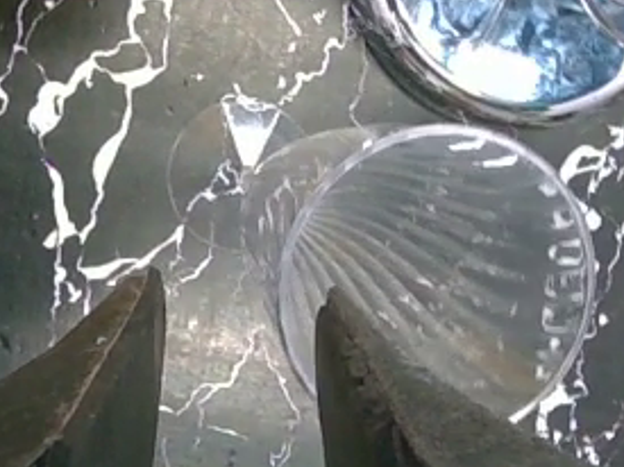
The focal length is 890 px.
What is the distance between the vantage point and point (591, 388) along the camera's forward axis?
1.281ft

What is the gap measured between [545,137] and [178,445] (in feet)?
0.634

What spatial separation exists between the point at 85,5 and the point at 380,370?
0.254 metres

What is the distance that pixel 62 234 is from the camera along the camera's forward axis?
329mm

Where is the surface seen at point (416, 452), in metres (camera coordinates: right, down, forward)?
(0.009, 0.019, 0.080)

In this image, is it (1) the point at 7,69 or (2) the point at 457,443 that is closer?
(2) the point at 457,443

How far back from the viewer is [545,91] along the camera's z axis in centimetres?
34.5

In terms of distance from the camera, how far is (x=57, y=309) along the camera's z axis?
33.3 cm

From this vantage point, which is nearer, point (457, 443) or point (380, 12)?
point (457, 443)

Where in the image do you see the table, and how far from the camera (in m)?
[237,345], 0.352 m

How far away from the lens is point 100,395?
0.312ft

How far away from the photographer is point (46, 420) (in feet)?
0.287

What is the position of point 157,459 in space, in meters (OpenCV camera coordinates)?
(-0.061, 0.089, 0.351)

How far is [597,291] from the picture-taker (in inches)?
15.18

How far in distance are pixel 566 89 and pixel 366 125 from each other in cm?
7.7

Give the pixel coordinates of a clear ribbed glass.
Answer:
(445, 264)

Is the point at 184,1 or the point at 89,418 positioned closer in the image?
the point at 89,418

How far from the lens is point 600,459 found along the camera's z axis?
39.7 cm

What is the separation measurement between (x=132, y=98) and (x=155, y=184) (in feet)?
0.110
